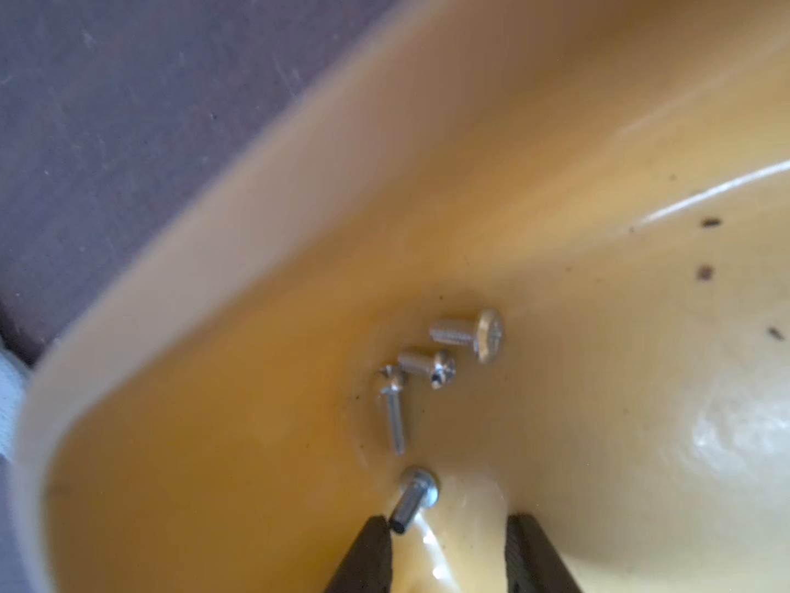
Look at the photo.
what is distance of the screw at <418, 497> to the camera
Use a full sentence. Measured from the camera, the screw at <418, 497> is 99 mm away.
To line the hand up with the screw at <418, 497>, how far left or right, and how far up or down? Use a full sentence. To aim the arm at the screw at <418, 497>, jog it 6 mm left and 5 mm up.
